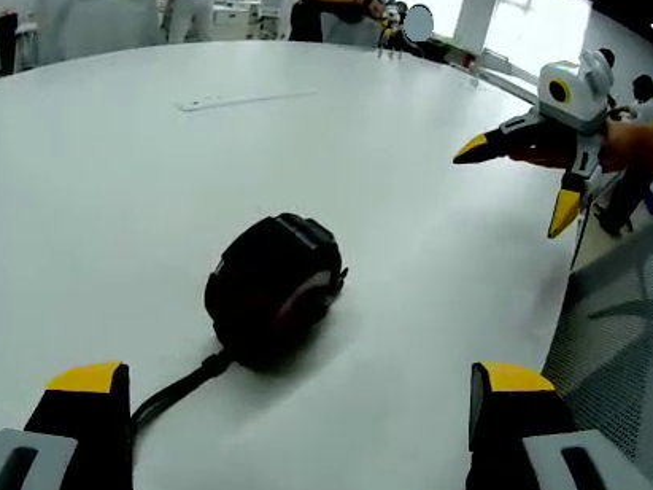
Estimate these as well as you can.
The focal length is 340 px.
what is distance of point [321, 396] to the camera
Around 199 millimeters.

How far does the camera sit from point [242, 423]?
Around 174 millimeters.

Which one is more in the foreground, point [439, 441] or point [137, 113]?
Point [439, 441].

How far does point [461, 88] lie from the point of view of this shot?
Around 1206 millimeters.

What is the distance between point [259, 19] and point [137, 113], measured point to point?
Around 4618 millimeters.

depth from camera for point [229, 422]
Around 172 millimeters.

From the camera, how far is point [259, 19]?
Around 3929 millimeters.

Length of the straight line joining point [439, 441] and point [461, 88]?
Around 1367 millimeters.

